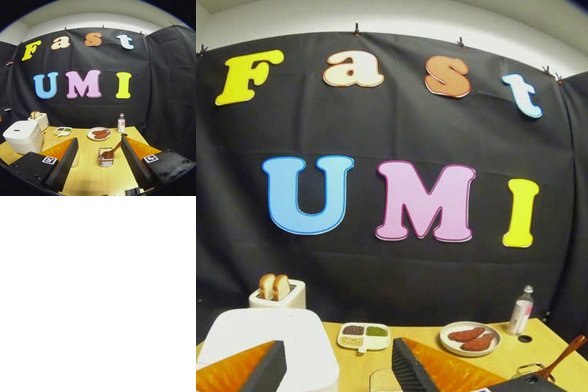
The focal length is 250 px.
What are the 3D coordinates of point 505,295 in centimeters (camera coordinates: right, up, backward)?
(45.9, -40.0, -80.7)

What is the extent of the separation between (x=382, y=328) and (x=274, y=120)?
0.930 meters

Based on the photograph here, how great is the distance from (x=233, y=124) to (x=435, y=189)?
82.5 cm

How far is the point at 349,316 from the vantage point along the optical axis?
0.777m

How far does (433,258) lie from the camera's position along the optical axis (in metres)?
0.825

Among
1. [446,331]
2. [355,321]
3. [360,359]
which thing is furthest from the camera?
[355,321]

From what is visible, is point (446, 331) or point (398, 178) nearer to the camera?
point (446, 331)

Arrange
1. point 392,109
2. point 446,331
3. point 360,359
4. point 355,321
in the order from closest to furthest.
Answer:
point 360,359
point 446,331
point 355,321
point 392,109

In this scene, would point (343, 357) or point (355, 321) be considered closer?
point (343, 357)

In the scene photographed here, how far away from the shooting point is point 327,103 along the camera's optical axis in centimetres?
86.0

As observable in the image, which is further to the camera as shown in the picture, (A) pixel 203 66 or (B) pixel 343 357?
(A) pixel 203 66

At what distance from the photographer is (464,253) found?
2.737ft

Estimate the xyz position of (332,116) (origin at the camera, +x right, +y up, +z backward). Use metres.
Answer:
(-0.203, 0.340, -0.855)

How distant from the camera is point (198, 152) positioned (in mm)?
737

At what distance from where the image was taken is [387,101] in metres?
0.886

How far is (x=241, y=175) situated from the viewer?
2.604 feet

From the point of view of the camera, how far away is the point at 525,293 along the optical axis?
25.93 inches

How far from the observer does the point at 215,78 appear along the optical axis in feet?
2.678

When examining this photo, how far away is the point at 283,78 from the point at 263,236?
74.0 centimetres

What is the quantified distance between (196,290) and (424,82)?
1329 millimetres

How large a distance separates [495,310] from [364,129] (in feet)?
2.968

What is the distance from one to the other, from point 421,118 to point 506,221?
0.530 m

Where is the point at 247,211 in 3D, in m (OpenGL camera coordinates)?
(-0.519, -0.051, -0.783)
